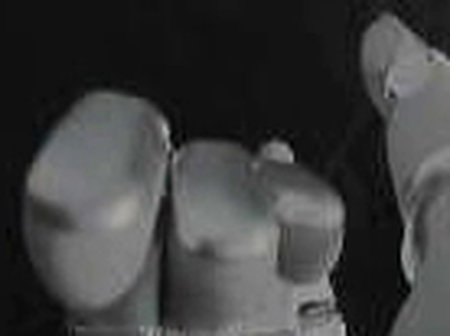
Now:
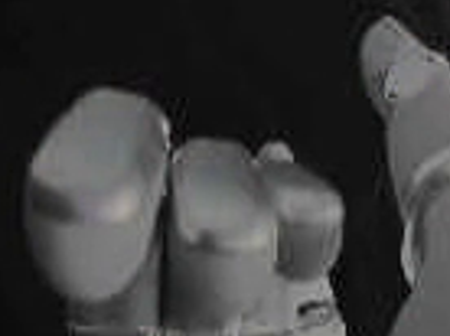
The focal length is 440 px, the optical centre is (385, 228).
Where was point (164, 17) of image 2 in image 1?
out of view
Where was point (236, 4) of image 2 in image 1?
out of view
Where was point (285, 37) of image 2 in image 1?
[235, 9]
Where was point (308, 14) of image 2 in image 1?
out of view
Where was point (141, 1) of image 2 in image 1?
out of view
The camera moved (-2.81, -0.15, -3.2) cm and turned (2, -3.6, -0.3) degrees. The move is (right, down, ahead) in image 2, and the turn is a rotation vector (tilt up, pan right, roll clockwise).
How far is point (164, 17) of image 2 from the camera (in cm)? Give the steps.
In image 1: out of view, so can't triangulate
Depth ≈ 56.9 cm
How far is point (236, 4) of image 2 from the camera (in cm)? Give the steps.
In image 1: out of view, so can't triangulate
Depth ≈ 64.8 cm
